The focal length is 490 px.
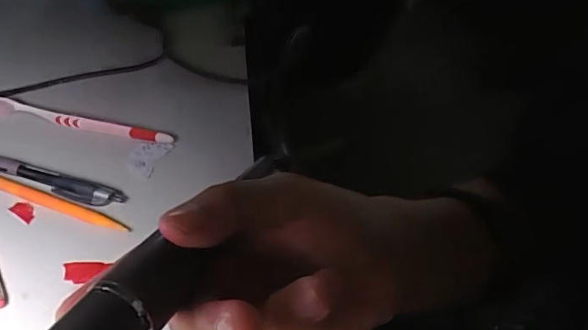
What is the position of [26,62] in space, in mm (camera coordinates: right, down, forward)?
(-326, -125, 578)

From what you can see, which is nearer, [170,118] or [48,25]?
[170,118]

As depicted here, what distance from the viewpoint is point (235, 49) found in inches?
21.25

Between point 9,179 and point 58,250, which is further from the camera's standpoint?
point 9,179

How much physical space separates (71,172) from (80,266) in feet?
0.302

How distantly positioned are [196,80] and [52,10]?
27.4cm

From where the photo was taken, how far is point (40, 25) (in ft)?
1.959

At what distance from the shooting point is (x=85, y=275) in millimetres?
307

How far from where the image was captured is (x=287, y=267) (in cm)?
21.9

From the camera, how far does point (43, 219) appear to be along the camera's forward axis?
336 mm

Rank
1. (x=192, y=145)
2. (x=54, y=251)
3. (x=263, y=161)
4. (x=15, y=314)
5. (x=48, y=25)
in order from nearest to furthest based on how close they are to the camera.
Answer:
(x=263, y=161) → (x=15, y=314) → (x=54, y=251) → (x=192, y=145) → (x=48, y=25)

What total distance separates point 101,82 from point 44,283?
0.746 ft

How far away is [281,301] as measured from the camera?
178 mm

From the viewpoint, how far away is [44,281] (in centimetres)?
30.4

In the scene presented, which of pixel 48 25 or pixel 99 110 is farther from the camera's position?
pixel 48 25

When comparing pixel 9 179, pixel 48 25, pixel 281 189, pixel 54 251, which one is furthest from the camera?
pixel 48 25

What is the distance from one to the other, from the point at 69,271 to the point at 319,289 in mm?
203

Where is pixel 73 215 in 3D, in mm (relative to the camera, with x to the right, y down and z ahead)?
(-154, 35, 338)

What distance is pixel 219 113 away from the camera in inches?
17.78

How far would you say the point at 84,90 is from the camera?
0.454 m

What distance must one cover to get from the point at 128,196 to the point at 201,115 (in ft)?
0.398

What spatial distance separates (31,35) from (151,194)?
36.0 centimetres

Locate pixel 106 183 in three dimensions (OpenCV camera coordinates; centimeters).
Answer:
(-14.2, 1.4, 36.6)
